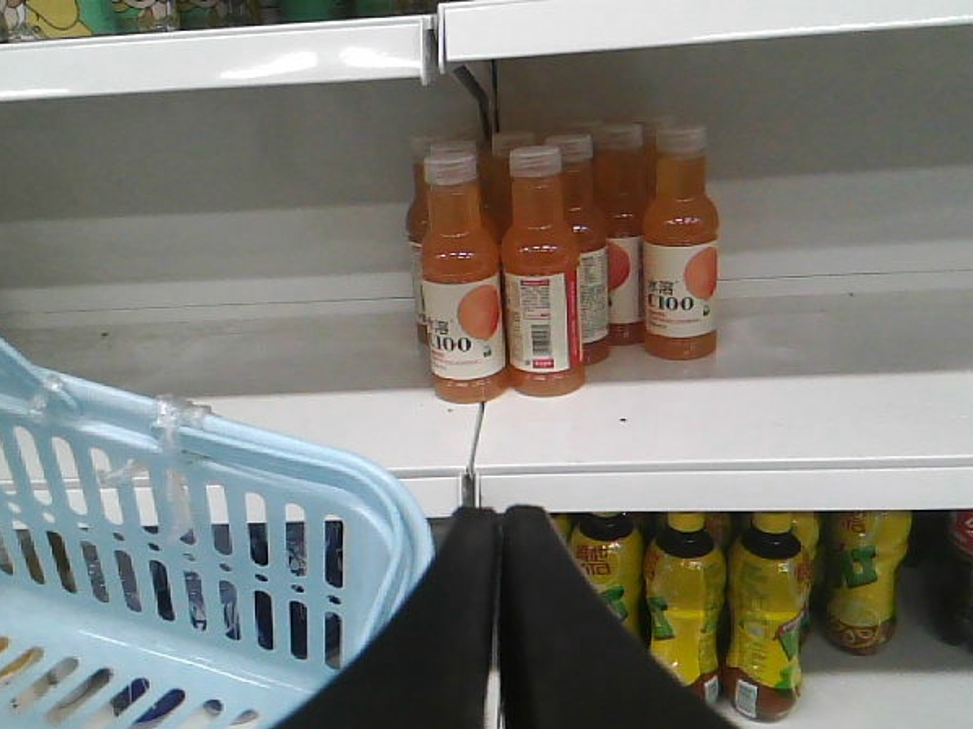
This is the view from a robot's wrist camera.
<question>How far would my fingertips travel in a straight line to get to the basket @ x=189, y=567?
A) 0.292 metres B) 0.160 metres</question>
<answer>A</answer>
